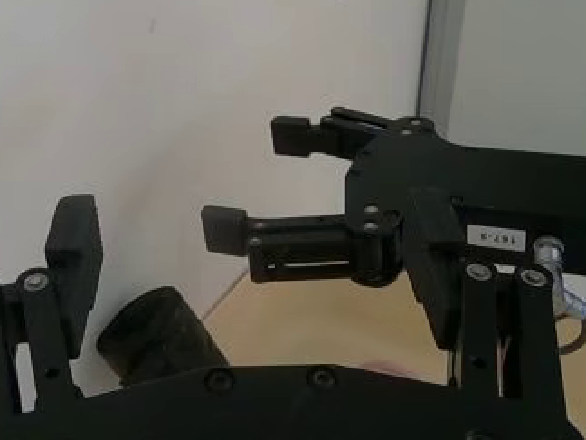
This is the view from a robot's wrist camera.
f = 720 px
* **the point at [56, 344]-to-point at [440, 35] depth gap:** 585 mm
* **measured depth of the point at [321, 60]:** 490 mm
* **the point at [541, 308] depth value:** 150 mm
